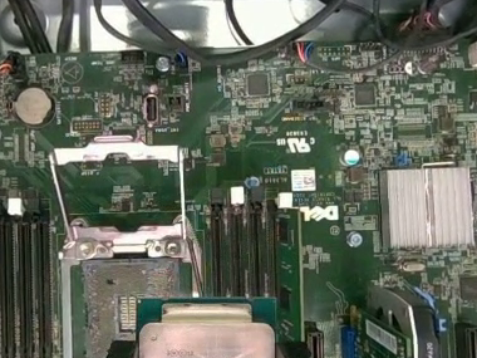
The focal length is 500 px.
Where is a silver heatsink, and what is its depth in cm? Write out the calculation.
Position in the image: (427, 201)
Edges: (383, 209), (471, 206)
Size in the image = √((471 − 383)² + (209 − 206)²) = 88 px
True size ≈ 4.6 cm
Distance = focal length × true size ÷ size in the image = 500 × 4.6 ÷ 88 = 26.1 cm
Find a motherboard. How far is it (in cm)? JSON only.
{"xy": [347, 195], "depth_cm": 26.7}
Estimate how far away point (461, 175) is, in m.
0.259
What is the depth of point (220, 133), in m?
0.270
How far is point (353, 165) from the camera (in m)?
0.268
